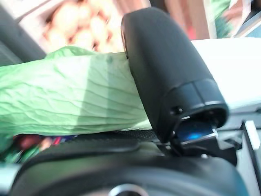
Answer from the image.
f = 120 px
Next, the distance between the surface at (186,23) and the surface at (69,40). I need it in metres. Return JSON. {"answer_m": 0.346}
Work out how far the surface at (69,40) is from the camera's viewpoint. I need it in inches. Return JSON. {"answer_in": 13.0}
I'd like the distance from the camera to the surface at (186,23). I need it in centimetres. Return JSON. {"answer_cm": 37.9}
